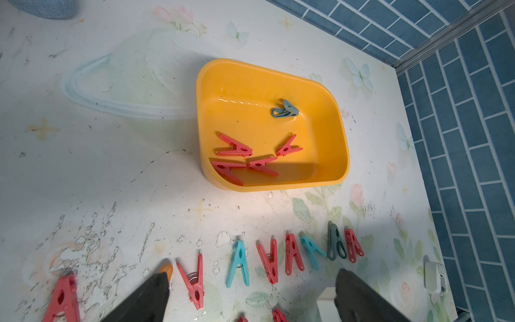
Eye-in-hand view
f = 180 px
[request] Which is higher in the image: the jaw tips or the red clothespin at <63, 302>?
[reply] The jaw tips.
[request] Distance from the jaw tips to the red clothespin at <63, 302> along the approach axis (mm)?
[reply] Approx. 34mm.
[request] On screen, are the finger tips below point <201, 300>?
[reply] No.
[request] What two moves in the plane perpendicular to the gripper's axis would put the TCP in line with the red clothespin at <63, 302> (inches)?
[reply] Left by 6.9in, down by 3.4in.
